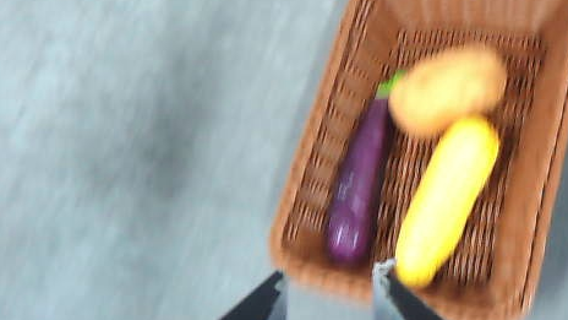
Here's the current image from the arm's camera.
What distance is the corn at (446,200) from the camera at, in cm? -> 40.4 cm
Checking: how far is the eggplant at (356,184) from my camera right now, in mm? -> 425 mm
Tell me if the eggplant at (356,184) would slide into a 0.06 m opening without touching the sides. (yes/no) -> yes
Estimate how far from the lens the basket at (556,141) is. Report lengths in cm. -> 38.7 cm
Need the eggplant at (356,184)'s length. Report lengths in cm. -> 14.5 cm
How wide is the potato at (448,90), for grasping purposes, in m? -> 0.056 m
